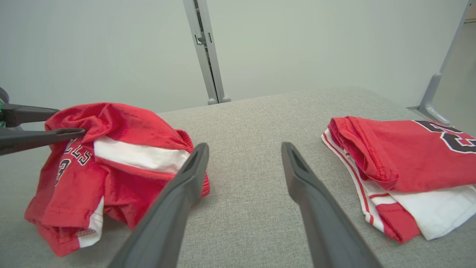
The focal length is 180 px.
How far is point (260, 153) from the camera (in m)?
0.299
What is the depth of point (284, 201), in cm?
22.9
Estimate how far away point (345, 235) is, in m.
0.060
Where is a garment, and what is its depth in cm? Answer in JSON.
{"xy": [119, 130], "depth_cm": 24.0}
